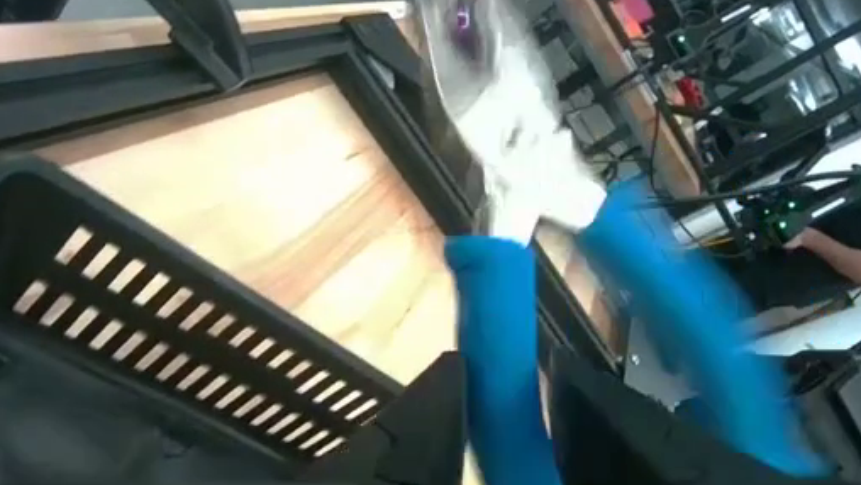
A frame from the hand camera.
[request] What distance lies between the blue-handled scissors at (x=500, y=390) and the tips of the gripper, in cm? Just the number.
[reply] 0.8
